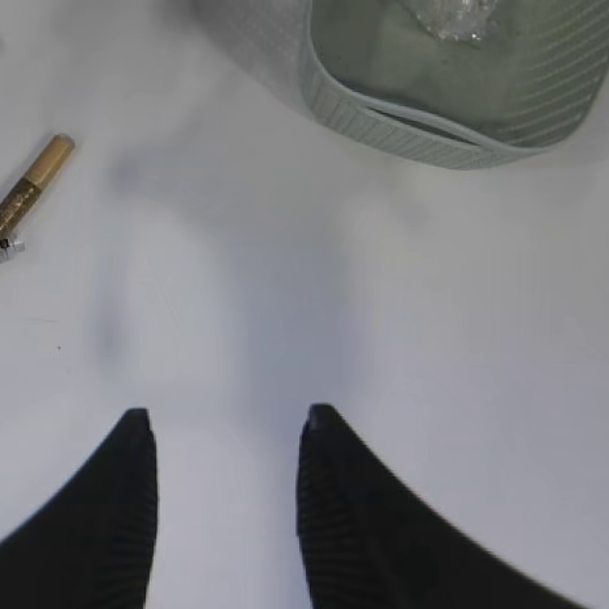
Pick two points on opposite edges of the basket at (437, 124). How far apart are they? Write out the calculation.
Physical size: about 14.8 cm
Opposite edges: (302, 84), (601, 84)
Size in the image = 601 - 302 = 299 px
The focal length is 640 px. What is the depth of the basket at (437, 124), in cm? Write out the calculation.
Distance from the camera = focal length * physical size / size in the image = 640 * 14.8 / 299 = 31.7 cm
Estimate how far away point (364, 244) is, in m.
0.40
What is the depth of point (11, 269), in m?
0.39
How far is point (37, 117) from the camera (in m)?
0.39
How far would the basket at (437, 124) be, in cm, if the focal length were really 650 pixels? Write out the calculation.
Distance from the camera = focal length * physical size / size in the image = 650 * 14.8 / 299 = 32.2 cm
